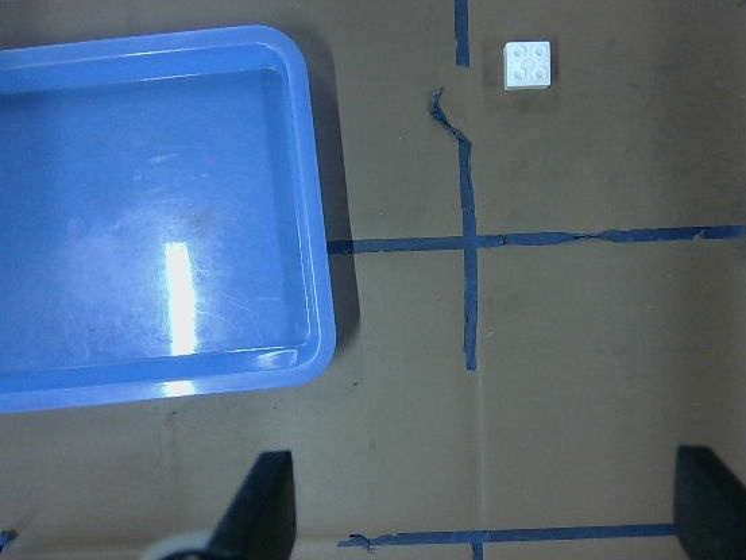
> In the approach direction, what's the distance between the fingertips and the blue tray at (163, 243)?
33.0 centimeters
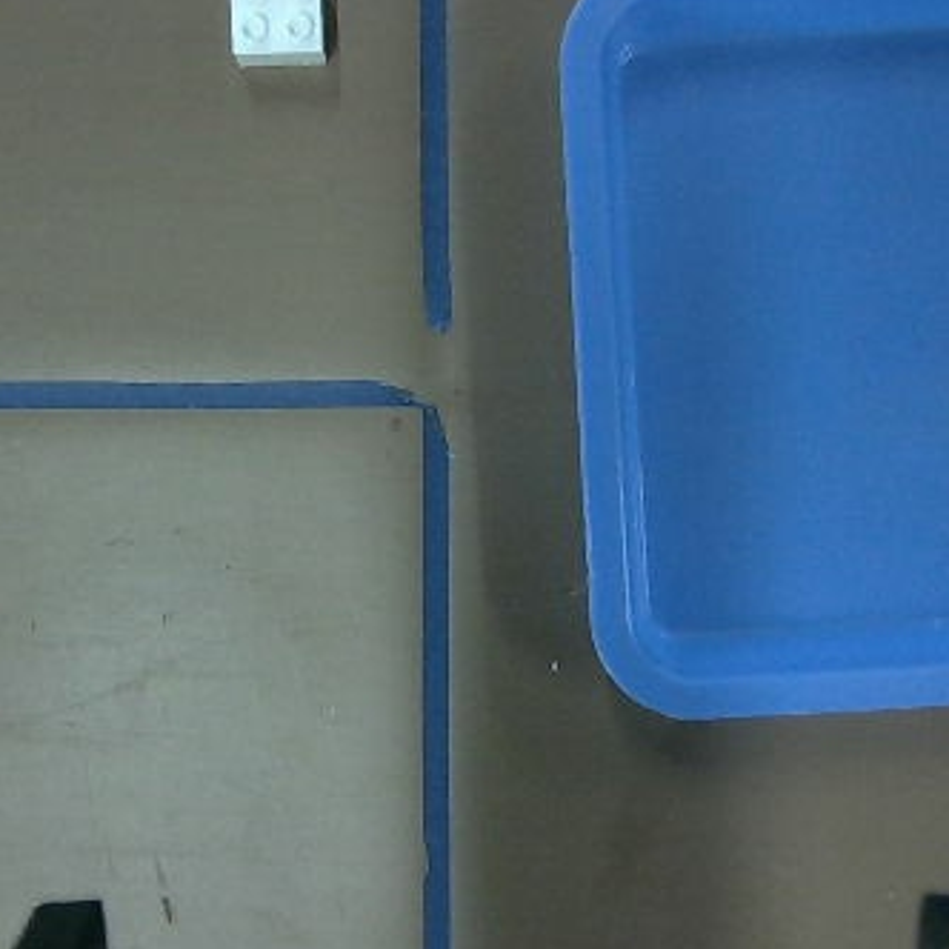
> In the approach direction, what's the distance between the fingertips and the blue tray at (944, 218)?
34.3 centimeters
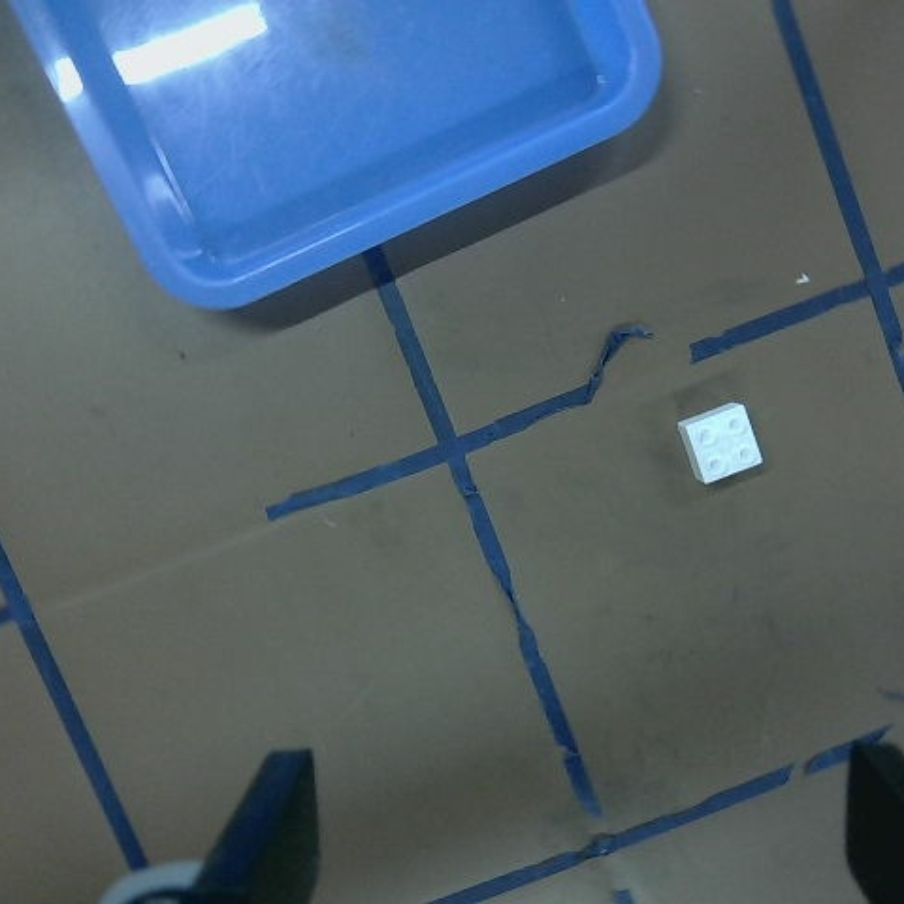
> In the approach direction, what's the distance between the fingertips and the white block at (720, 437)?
28.9 centimeters
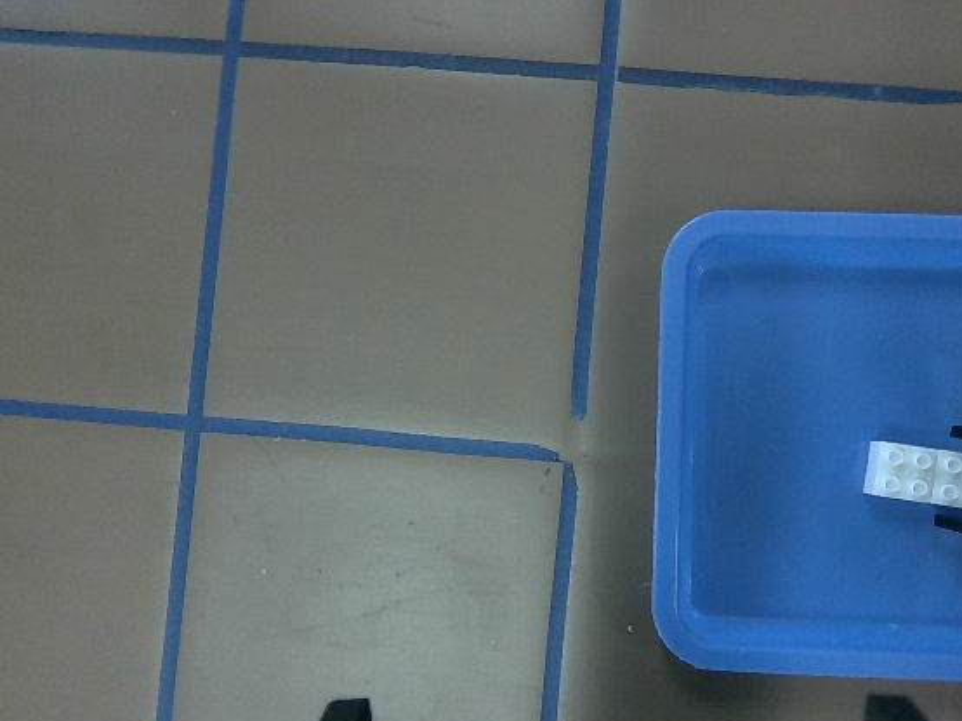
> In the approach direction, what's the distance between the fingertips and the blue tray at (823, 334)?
34.6 centimeters
